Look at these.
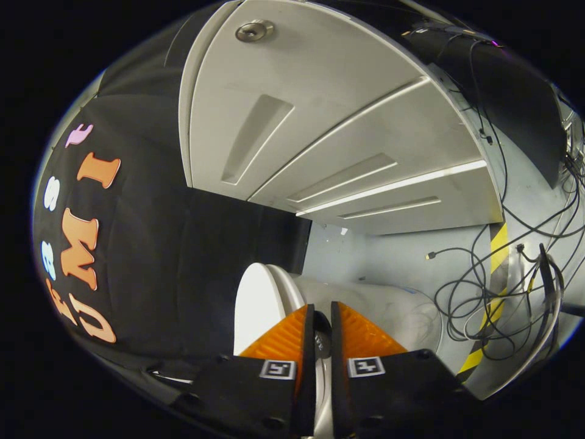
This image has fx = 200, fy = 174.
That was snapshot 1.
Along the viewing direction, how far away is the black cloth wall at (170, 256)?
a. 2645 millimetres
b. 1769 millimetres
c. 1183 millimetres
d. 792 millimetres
d.
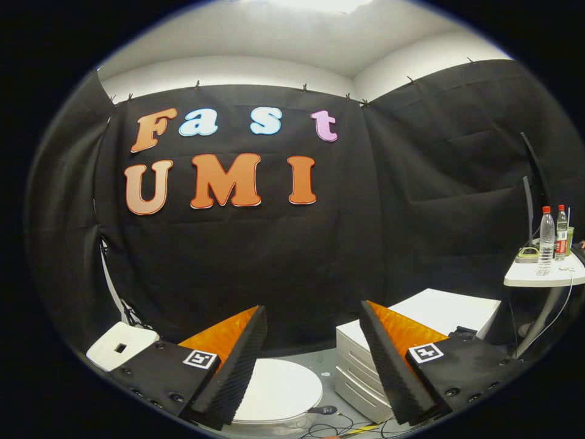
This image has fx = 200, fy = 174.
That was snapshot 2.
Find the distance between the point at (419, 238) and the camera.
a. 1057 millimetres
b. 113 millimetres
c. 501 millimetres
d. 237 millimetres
a.
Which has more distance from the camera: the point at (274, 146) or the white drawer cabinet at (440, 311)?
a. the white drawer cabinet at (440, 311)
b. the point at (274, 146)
b.
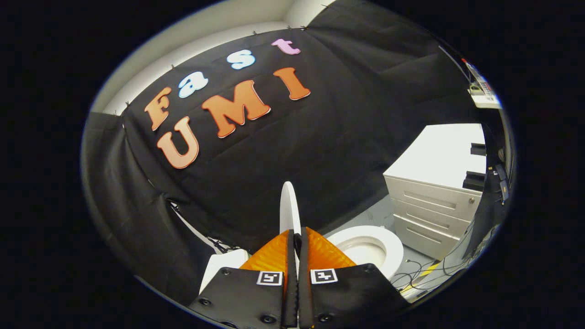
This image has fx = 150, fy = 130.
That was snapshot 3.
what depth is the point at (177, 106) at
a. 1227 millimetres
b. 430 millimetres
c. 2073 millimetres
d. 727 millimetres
d.
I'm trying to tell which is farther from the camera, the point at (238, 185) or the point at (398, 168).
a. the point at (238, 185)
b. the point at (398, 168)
a.
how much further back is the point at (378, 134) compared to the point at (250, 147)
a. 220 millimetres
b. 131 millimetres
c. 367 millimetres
a.
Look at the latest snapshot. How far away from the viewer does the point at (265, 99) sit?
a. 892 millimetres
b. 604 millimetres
a.
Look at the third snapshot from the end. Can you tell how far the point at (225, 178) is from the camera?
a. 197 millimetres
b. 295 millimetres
b.
